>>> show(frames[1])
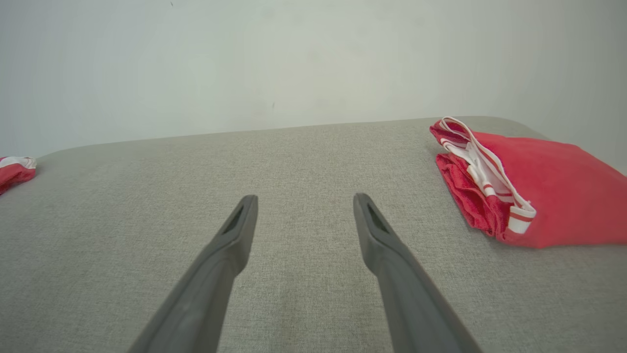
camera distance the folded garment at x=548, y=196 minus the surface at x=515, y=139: -7.5 centimeters
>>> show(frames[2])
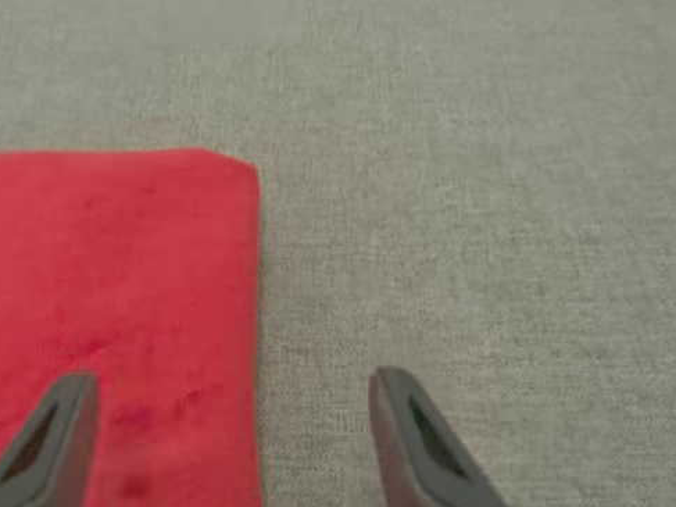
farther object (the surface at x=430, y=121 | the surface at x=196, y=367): The surface at x=430, y=121
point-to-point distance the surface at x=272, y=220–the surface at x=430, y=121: 6.6 centimeters
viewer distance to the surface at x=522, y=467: 14.8 centimeters
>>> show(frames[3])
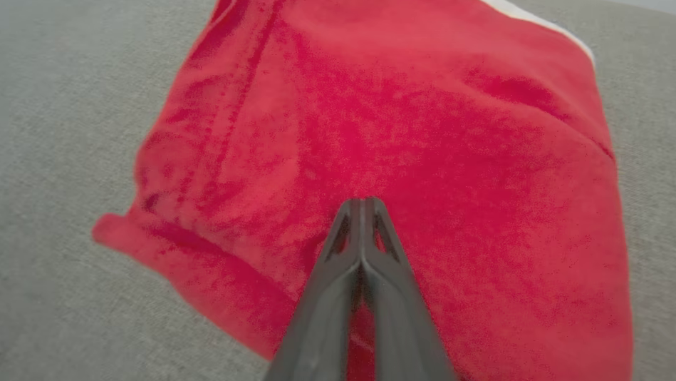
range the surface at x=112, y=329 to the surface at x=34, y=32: 25.5 centimeters
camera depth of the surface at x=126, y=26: 25.3 centimeters
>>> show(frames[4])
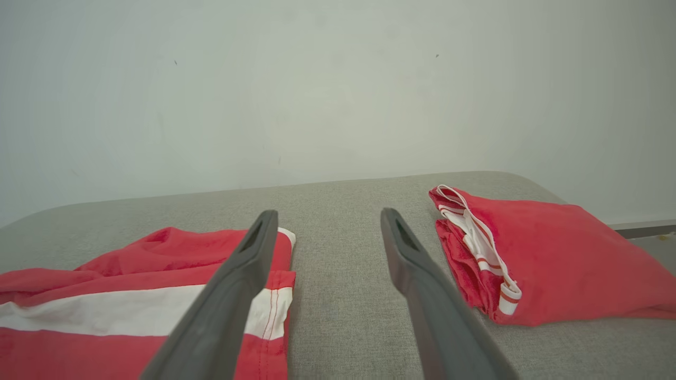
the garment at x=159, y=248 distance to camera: 24.8 centimeters
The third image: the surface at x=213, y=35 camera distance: 14.5 centimeters
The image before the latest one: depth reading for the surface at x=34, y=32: 26.9 centimeters
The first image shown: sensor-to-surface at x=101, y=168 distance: 37.5 centimeters
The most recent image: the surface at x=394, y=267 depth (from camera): 9.0 centimeters
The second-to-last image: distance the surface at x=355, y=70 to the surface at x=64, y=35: 24.0 centimeters
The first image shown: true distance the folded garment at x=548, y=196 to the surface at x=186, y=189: 38.3 centimeters
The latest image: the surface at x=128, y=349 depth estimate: 18.8 centimeters
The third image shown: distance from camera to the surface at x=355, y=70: 13.7 centimeters
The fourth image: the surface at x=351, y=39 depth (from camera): 54.3 centimeters
